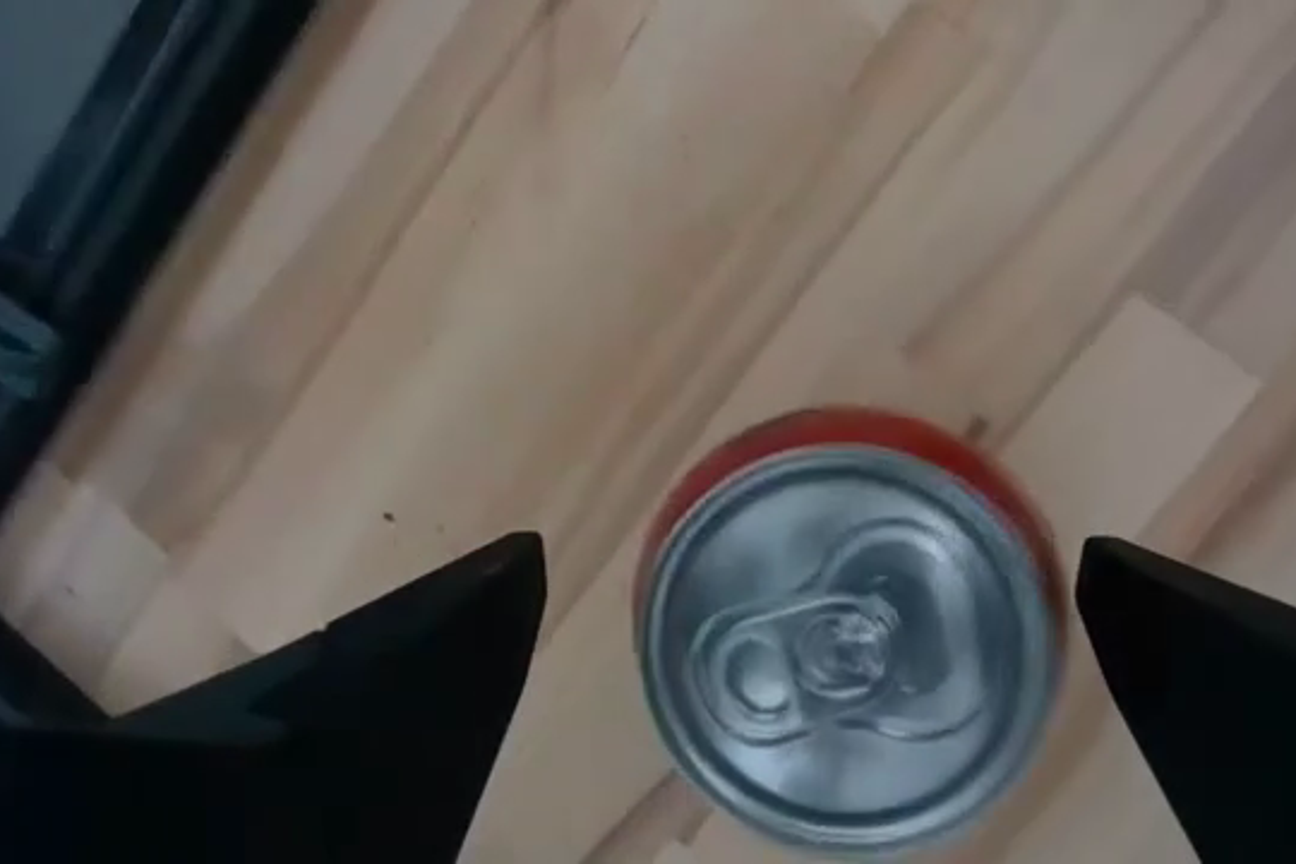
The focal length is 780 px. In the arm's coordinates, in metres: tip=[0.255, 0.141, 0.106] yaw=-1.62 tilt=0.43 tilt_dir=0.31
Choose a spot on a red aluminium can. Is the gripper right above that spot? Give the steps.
Red aluminium can: at (848, 589)
Spot straight below the gripper: (821, 574)
Error right in the image ≈ 0.004 m
Error up in the image ≈ -0.001 m
Image right, in the arm's axes = (cos(yaw), sin(yaw)) = (cos(-1.62), sin(-1.62)) = (-0.049, -0.999)
Image up, in the arm's axes = (-sin(yaw), cos(yaw)) = (0.999, -0.049)
Move = error right × image right + error up × image up = 0.004 × (-0.049, -0.999) + (-0.001) × (0.999, -0.049) = (-0.001, -0.004) m
New position = tip + move = (0.255, 0.141) + (-0.001, -0.004) = (0.254, 0.137) m
Length of the move = √((-0.001)² + (-0.004)²) = 0.004 m
Lined up (within 0.02 m)? 0.004 < 0.02, so yes
